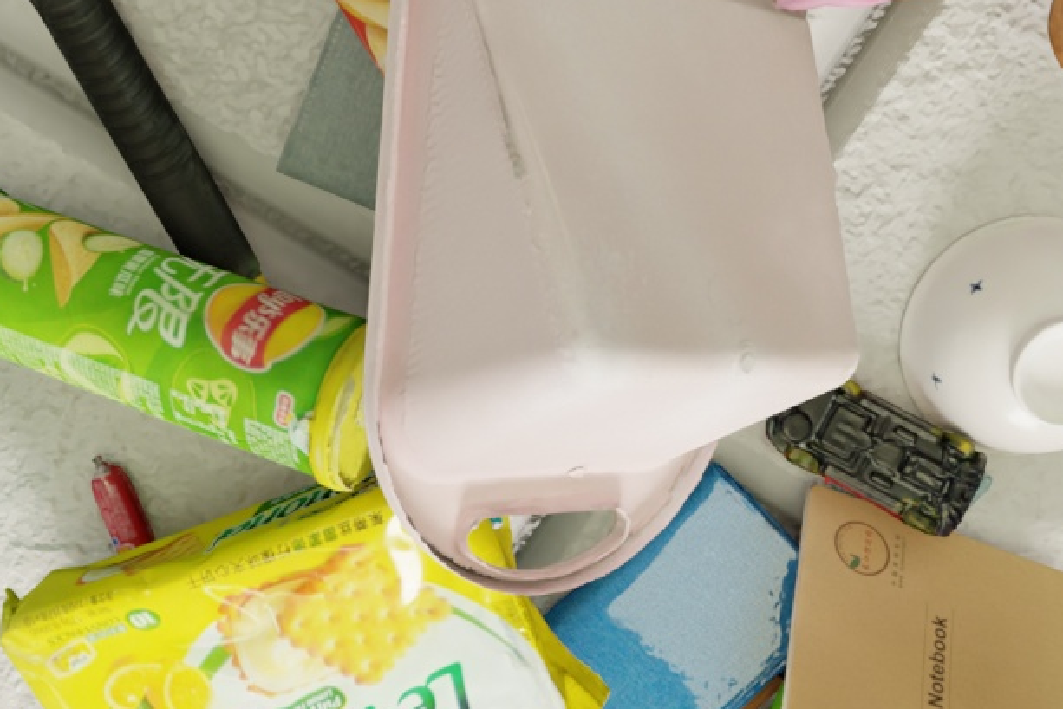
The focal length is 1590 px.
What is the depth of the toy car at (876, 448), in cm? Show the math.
Opposite edges: (768, 418), (962, 520)
Real size ≈ 10.4 cm
Size in the image = sqrt((962 - 768)^2 + (520 - 418)^2) = 219 px
Depth = focal length * real size / size in the image = 1590 * 10.4 / 219 = 75.5 cm
